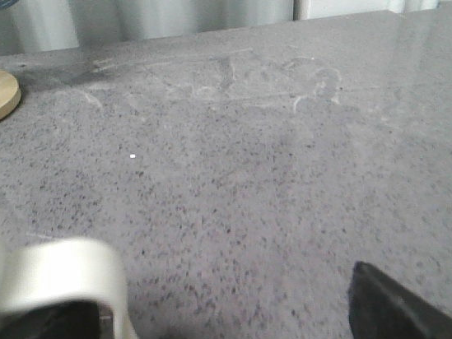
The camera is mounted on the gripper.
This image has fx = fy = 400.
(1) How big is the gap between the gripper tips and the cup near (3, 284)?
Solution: Approx. 58 mm
